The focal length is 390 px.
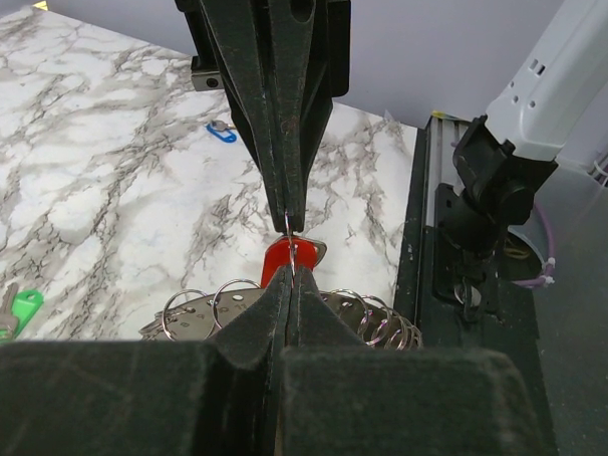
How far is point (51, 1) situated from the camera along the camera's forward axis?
73.7 centimetres

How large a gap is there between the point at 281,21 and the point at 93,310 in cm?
29.3

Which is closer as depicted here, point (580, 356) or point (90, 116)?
point (580, 356)

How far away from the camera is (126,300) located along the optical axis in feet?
1.12

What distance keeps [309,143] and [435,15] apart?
0.53 metres

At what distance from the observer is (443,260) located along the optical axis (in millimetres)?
439

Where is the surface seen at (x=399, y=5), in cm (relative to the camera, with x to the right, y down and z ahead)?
(14.5, -33.6, 58.7)

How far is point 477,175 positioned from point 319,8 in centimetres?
27.9

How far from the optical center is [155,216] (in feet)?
1.36

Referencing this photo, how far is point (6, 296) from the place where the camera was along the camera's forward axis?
0.32 meters

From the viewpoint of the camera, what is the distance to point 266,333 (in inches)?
3.33

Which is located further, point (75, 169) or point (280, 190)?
point (75, 169)

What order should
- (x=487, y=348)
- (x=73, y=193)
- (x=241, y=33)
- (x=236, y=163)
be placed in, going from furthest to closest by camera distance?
(x=236, y=163), (x=73, y=193), (x=487, y=348), (x=241, y=33)

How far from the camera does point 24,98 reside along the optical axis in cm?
51.0

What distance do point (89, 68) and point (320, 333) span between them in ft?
2.15

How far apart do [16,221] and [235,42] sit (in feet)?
1.15

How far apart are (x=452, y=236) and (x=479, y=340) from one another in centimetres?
12.6

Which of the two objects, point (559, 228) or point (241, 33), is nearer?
point (241, 33)

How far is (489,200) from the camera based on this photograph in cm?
37.9

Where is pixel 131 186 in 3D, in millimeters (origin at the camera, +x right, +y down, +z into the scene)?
(-191, -46, 437)

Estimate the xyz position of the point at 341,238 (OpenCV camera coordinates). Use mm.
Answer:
(42, 12, 442)

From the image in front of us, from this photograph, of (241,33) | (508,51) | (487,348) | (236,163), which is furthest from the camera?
(508,51)

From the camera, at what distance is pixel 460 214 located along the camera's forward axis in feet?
1.43
